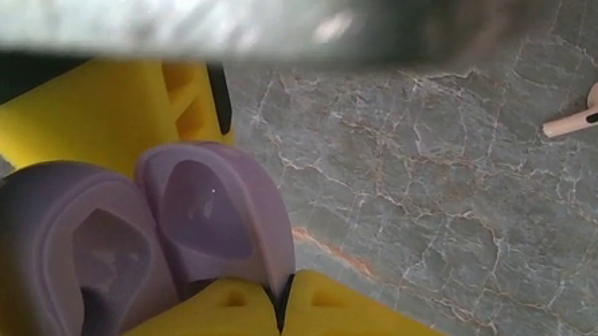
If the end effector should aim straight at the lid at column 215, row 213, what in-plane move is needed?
Left by 1.1 cm and up by 2.2 cm
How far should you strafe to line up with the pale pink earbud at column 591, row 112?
Right by 11.2 cm
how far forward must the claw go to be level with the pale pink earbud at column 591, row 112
About 10.1 cm
